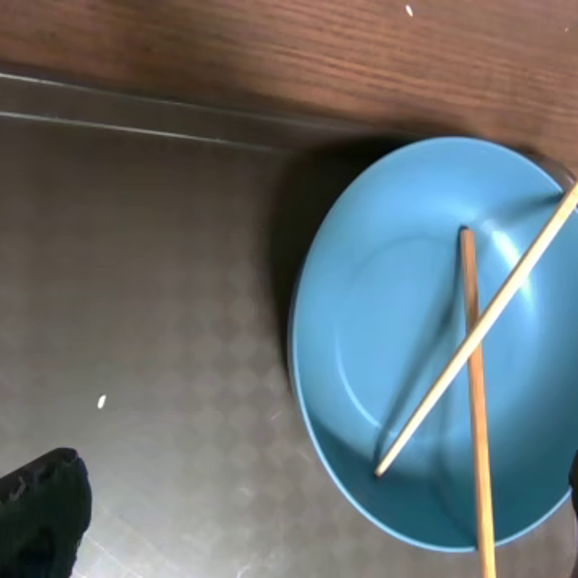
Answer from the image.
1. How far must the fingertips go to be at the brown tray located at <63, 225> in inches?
7.3
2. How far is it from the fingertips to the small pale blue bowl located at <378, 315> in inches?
7.7
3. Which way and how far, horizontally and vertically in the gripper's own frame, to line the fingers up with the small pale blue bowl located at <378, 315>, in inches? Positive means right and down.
1.1, 2.6
